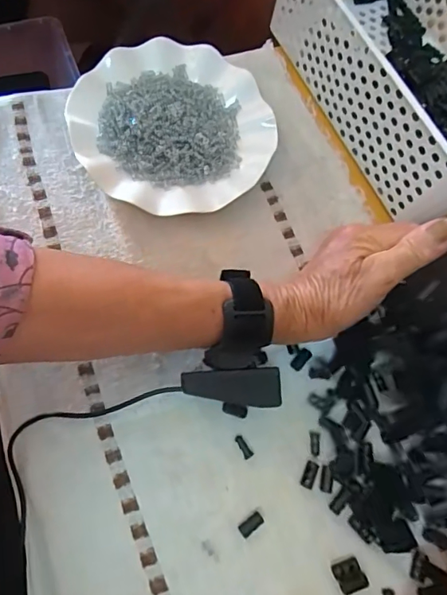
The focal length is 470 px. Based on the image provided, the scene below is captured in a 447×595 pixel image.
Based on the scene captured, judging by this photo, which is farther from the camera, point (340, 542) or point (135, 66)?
point (135, 66)

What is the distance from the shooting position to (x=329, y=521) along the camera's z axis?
15.06 inches

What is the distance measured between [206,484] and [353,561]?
112 mm

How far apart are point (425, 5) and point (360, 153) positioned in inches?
9.02

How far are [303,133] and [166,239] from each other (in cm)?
18.1

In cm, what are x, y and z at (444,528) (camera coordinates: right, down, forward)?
(15.4, 16.1, 39.7)

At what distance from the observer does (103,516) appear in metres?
0.352

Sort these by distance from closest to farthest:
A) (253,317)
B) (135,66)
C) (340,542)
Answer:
(253,317) < (340,542) < (135,66)

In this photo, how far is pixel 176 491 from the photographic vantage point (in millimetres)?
366

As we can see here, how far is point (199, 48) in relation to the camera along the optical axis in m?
0.439

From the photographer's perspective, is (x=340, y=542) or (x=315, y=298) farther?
(x=340, y=542)

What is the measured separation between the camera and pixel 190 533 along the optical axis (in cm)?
36.1

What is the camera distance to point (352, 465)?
0.391 meters

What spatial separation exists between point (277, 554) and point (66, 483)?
0.508 feet

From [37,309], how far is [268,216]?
23.6 cm

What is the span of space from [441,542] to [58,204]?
1.285 ft

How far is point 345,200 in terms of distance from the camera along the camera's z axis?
0.456m

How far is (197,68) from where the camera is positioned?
0.443 metres

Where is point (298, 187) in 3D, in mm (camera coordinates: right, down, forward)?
(68, -107, 447)

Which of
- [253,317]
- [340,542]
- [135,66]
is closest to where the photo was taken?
[253,317]

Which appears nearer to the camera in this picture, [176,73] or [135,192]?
[135,192]

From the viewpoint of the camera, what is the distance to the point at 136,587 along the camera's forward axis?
1.135 feet

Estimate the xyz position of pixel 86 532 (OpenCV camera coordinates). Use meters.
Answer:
(-0.098, 0.159, 0.348)
